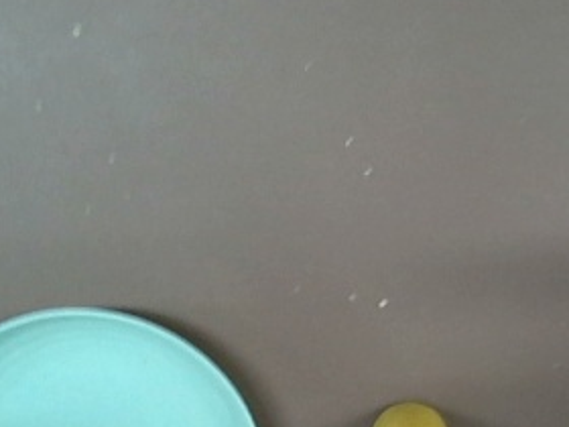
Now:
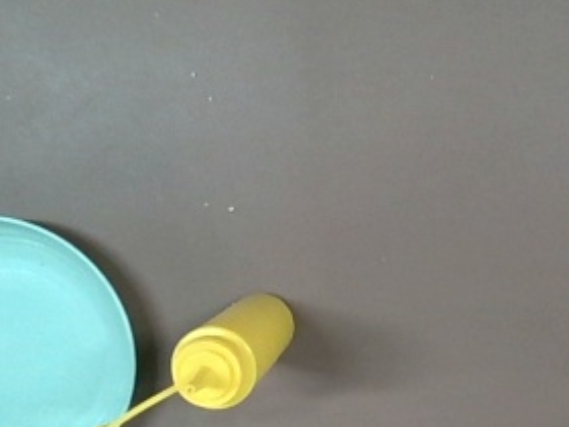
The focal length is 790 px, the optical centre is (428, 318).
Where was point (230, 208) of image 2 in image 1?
[381, 301]
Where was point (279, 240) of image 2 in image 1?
[437, 340]
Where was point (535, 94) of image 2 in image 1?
out of view
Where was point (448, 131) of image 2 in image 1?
out of view
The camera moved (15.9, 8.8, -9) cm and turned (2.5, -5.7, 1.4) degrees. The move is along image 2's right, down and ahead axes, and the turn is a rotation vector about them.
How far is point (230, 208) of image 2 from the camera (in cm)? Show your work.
In image 1: (381, 301)
Lens distortion: small
With the camera's turn undone = (381, 301) rotated by (-2.5, 5.7, -1.4) degrees = (460, 336)
Parallax in x = 460 - 230 = 230 px
Pixels from centre = 460 - 428 = 32 px
Depth = (focal length · move right - pixels from centre · move ahead) / parallax = (790 · 15.9 - 32 · (-9)) / 230 = (12561 - (-288)) / 230 = 12849 / 230 = 55.9 cm
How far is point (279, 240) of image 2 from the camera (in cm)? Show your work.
In image 1: (437, 340)
Lens distortion: small
With the camera's turn undone = (437, 340) rotated by (-2.5, 5.7, -1.4) degrees = (517, 374)
Parallax in x = 517 - 279 = 238 px
Pixels from centre = 517 - 428 = 89 px
Depth = (focal length · move right - pixels from centre · move ahead) / parallax = (790 · 15.9 - 89 · (-9)) / 238 = (12561 - (-801)) / 238 = 13362 / 238 = 56.1 cm
